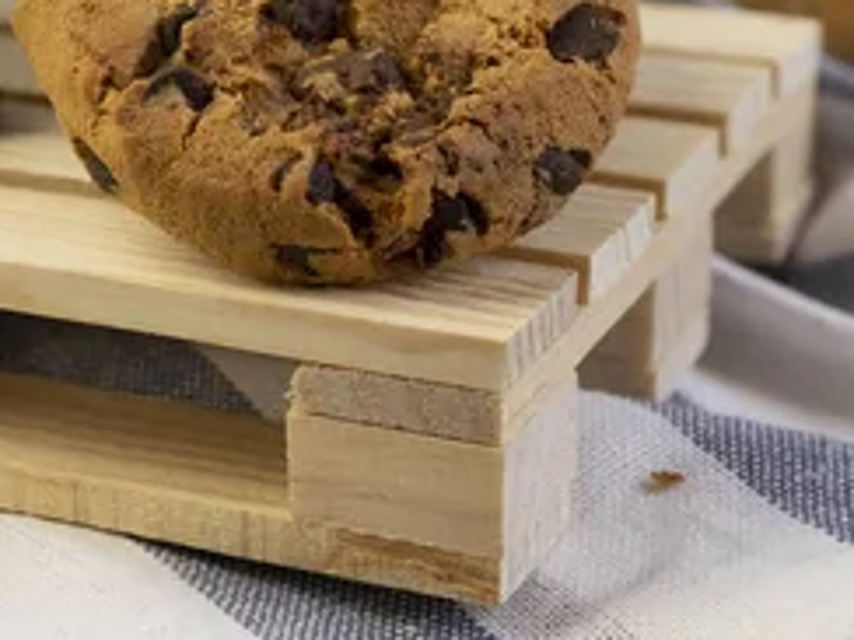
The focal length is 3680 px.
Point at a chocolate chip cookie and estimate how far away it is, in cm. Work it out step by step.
Pixel: (337, 26)
Edges: (15, 26), (631, 26)
Size in the image = 631 - 15 = 616 px
Actual size ≈ 6.1 cm
Distance = focal length × actual size / size in the image = 3680 × 6.1 / 616 = 36.4 cm
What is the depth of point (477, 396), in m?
0.343
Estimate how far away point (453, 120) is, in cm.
35.2
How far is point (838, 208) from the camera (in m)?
0.451
